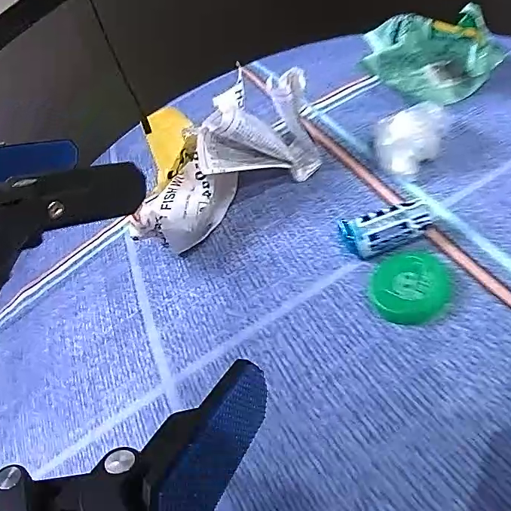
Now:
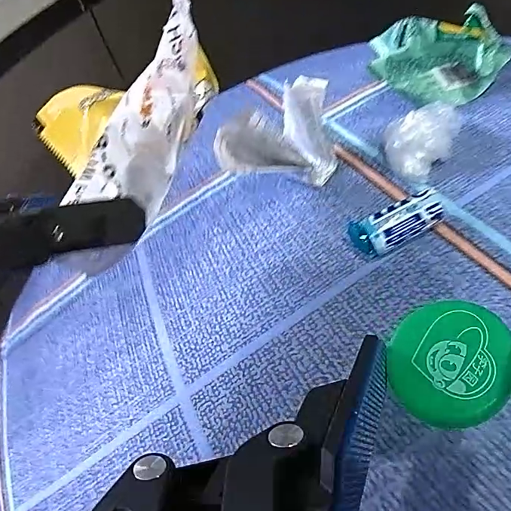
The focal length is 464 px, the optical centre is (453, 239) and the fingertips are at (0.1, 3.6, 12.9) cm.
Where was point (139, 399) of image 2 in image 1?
[126, 386]
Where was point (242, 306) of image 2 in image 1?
[228, 298]
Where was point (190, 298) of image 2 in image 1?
[177, 287]
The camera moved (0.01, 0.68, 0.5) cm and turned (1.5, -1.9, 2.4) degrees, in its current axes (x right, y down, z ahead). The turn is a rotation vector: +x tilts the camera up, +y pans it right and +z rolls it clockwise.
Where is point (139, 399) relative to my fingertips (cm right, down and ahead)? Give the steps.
In image 1: (126, 386)
Lens distortion: too large to triangulate
Estimated depth ≈ 19.2 cm
Right of the camera ≈ -16.5 cm
Down from the camera ≈ 8.4 cm
From the fingertips = (right, down, depth) − fingertips = (-16.5, 8.4, 19.2) − (0.1, 3.6, 12.9) = (-16.6, 4.8, 6.3) cm
Between the fingers? no
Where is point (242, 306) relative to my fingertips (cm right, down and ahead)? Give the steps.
In image 1: (228, 298)
Lens distortion: noticeable, but triangulation still works here
Without the rotation = (228, 298) rotated by (-1.5, 1.9, -2.4) degrees = (249, 318)
Shift in y = 318 − 306 = 12 px
Pixels from centre = 318 − 239 = 79 px
Depth = (focal length × move down − pixels from centre × move ahead) / shift = (464 × 0.68 − 79 × 0.5) / 12 = (315.52 − 39.5) / 12 = 276.02 / 12 = 23.0 cm
Right of the camera ≈ -11.4 cm
Down from the camera ≈ 3.7 cm
From the fingertips = (right, down, depth) − fingertips = (-11.4, 3.7, 23.0) − (0.1, 3.6, 12.9) = (-11.5, 0.1, 10.1) cm
Between the fingers? no
